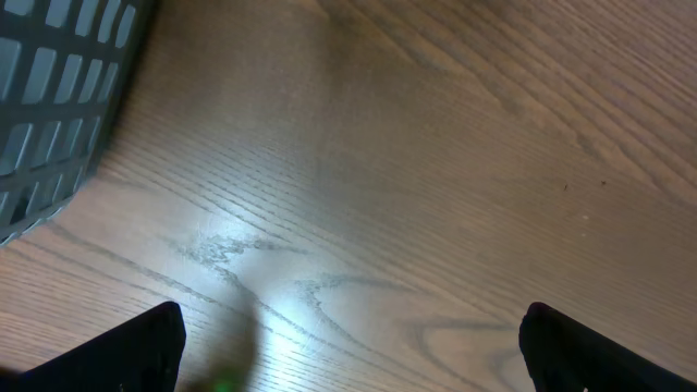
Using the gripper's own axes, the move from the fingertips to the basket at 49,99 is 14.3 cm left, 4.0 cm up and 9.8 cm forward.
